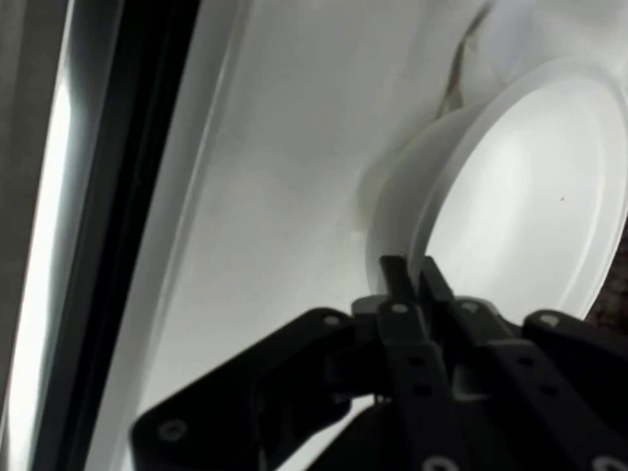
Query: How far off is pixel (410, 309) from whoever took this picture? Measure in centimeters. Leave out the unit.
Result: 12.7
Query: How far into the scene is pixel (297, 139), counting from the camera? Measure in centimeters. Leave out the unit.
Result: 19.6
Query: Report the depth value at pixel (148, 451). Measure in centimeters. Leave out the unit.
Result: 7.9
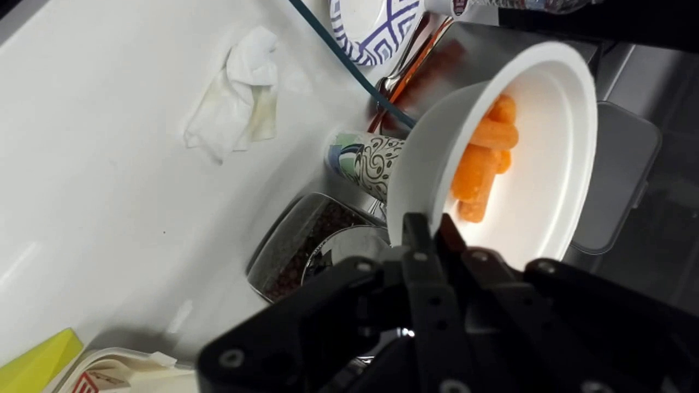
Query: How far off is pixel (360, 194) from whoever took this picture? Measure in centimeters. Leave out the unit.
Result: 60.0
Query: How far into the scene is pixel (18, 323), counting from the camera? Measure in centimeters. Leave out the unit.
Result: 30.7
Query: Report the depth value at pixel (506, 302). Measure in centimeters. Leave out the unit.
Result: 9.7
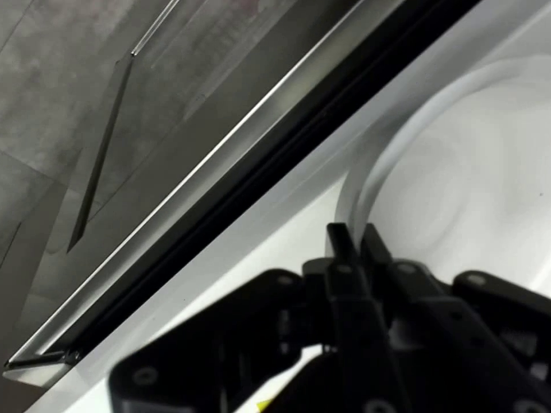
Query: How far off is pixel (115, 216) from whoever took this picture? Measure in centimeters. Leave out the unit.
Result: 32.8
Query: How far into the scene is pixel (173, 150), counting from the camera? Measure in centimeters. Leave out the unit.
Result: 31.6
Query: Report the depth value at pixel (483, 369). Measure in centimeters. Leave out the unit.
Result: 7.9
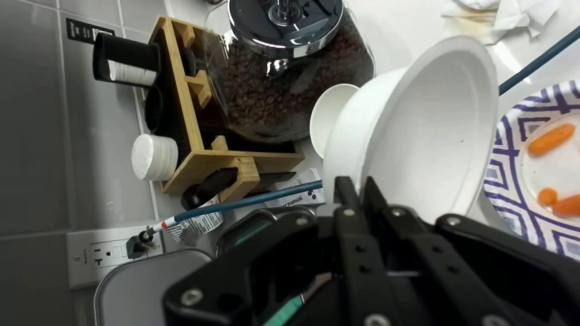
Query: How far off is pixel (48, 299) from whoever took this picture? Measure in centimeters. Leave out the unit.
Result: 36.8
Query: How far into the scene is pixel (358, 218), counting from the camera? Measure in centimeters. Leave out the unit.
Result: 12.3
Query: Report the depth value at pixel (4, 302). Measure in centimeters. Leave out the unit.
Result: 34.6
